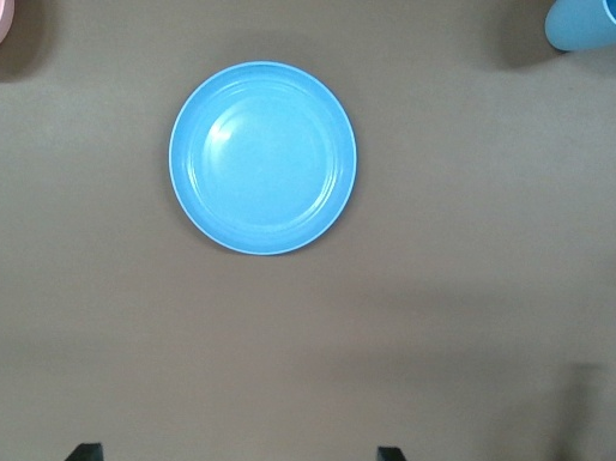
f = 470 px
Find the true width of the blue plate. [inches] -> 7.8 inches
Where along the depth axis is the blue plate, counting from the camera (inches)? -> 19.7 inches
